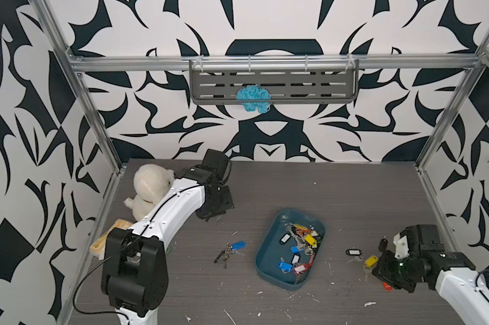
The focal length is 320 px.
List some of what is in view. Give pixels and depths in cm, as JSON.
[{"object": "teal scrunchie", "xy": [255, 98], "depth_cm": 92.4}]
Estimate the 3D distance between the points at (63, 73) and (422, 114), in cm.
115.7
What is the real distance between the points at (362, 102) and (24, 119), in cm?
96.3
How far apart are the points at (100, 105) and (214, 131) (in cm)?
37.9
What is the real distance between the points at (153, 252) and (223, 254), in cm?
47.9
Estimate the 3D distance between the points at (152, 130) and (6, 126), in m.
0.464
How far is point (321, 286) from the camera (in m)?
0.924
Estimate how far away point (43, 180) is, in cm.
85.8
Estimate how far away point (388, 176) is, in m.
1.238
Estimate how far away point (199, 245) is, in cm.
100.3
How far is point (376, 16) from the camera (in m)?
0.860
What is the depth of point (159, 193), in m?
0.910
